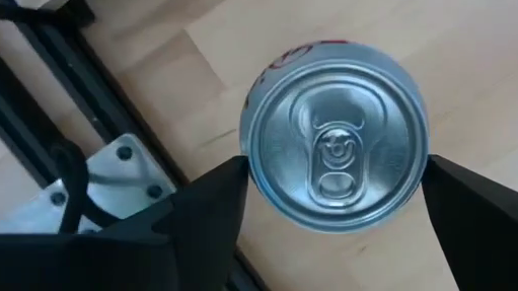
What is the fingertip distance to the silver can @ (334, 137)?
=> 1.8 cm
